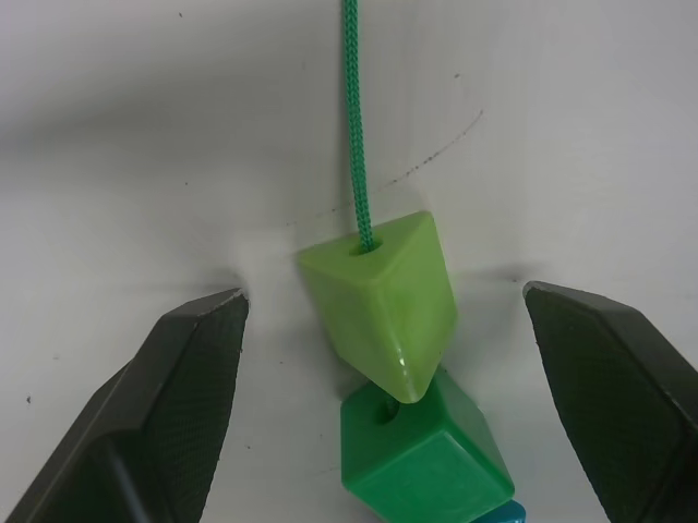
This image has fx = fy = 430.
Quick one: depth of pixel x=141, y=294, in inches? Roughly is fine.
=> ~4 in
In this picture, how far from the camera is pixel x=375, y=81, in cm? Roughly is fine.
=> ~9 cm
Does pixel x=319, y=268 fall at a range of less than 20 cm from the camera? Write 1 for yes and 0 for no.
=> 1
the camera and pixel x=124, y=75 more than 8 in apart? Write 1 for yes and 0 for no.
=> 0
